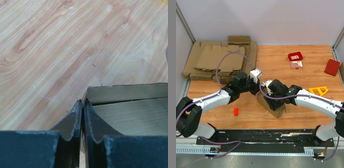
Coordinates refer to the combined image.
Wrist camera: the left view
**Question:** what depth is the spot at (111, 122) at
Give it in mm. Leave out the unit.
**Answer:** 163

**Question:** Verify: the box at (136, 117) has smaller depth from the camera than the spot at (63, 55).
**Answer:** yes

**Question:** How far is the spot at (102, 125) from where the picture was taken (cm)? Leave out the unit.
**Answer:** 8.4

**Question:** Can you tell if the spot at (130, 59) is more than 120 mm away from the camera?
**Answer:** yes

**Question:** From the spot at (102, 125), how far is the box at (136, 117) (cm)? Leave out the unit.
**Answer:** 9.9

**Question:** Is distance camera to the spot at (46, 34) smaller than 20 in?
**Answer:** yes

